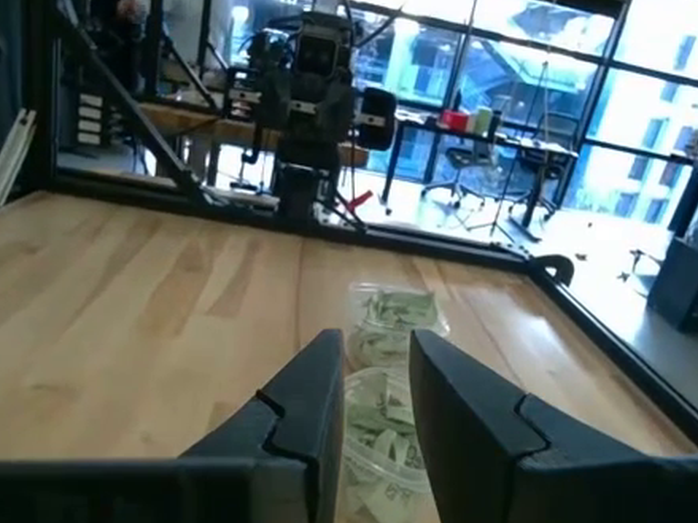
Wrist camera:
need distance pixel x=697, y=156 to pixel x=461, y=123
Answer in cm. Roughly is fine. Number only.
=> 176
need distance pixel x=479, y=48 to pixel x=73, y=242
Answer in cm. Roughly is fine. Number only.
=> 401
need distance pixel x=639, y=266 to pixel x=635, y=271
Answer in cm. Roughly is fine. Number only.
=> 6
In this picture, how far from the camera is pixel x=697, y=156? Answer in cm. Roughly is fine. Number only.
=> 388
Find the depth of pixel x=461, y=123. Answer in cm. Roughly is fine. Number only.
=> 391
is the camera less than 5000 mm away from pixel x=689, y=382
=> yes
